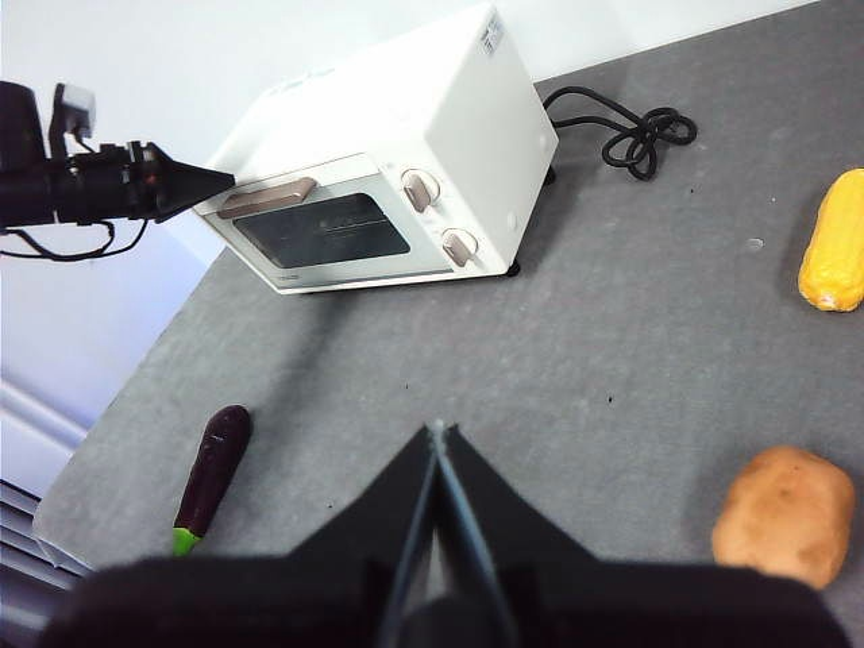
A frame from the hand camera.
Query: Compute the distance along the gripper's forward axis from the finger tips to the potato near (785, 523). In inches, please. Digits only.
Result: 5.9
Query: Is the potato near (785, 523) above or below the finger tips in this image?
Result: below
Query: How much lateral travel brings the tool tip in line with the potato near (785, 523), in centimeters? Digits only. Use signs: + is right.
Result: +18.3
